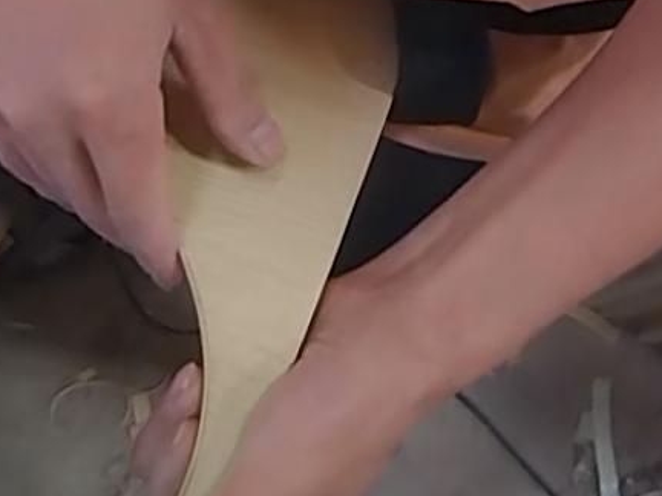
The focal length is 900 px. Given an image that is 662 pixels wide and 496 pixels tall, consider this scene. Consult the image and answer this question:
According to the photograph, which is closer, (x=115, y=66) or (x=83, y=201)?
(x=115, y=66)

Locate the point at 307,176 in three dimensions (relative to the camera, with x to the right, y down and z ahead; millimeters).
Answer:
(-9, -25, 323)

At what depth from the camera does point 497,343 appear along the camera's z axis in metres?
0.304

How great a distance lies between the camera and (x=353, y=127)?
332 mm

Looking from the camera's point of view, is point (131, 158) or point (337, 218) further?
point (337, 218)

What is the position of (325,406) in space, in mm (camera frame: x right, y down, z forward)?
(-2, 50, 285)

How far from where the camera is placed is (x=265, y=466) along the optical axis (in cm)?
27.6

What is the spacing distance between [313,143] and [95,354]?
38.03 inches

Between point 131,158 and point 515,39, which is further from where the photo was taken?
point 515,39

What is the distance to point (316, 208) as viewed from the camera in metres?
0.320

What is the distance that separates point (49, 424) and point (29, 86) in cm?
99.9

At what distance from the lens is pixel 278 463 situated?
0.277 metres

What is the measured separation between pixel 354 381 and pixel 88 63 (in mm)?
129

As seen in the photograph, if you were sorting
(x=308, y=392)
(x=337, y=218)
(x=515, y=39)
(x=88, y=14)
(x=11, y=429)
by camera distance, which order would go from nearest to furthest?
(x=88, y=14), (x=308, y=392), (x=337, y=218), (x=515, y=39), (x=11, y=429)

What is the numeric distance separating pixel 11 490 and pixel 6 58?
1.008m

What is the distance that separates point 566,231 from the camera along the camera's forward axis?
0.980 ft

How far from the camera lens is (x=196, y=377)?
296 mm

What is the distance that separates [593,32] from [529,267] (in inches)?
4.73

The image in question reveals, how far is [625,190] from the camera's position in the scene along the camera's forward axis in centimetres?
29.3

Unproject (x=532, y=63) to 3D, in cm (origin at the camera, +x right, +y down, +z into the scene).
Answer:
(7.9, -7.4, 37.6)

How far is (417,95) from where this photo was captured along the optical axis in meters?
0.331

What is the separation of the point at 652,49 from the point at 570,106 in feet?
0.094

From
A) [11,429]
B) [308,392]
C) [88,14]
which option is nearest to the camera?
[88,14]
